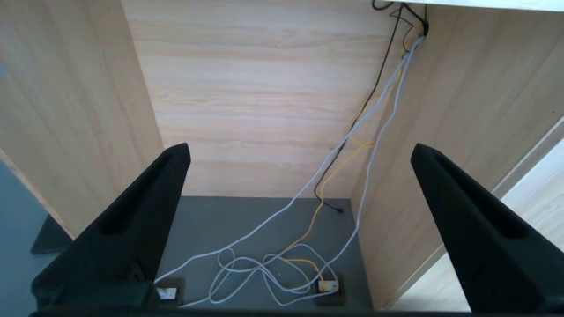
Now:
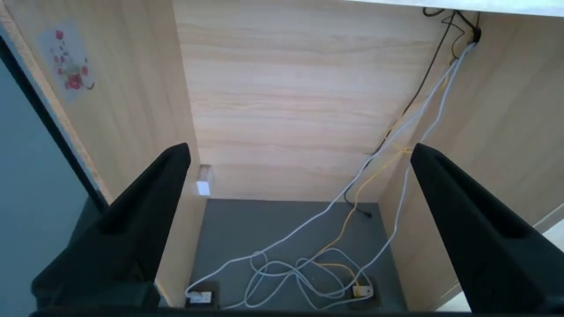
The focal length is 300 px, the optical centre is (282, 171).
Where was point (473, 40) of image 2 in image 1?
[423, 33]
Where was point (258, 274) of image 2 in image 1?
[224, 270]
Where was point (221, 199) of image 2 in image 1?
[189, 196]
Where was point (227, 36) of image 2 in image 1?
[179, 32]
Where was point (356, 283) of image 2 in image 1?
[320, 277]
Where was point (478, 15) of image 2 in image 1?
[425, 8]
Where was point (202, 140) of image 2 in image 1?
[166, 137]
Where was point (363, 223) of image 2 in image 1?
[333, 218]
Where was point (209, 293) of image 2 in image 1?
[174, 289]
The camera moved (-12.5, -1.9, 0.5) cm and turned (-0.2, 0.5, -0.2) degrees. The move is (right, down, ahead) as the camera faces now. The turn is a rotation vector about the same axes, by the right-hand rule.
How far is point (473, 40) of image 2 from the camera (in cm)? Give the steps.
Same point in image 1: (423, 33)
Lens distortion: small
Without the rotation = (423, 33) rotated by (0.2, -0.5, 0.2) degrees = (421, 33)
Shift in x = 421 - 473 = -52 px
Pixels from centre = 421 - 282 = 139 px
Depth = (focal length × move right - pixels from centre × move ahead) / shift = (300 × (-12.5) - 139 × 0.5) / (-52) = (-3750 - 69.5) / (-52) = -3819.5 / (-52) = 73.5 cm
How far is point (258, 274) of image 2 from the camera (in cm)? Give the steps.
Same point in image 1: (224, 270)
Lens distortion: small
Without the rotation = (224, 270) rotated by (0.2, -0.5, 0.2) degrees = (221, 269)
Shift in x = 221 - 258 = -37 px
Pixels from centre = 221 - 282 = -61 px
Depth = (focal length × move right - pixels from centre × move ahead) / shift = (300 × (-12.5) - (-61) × 0.5) / (-37) = (-3750 - (-30.5)) / (-37) = -3719.5 / (-37) = 100.5 cm
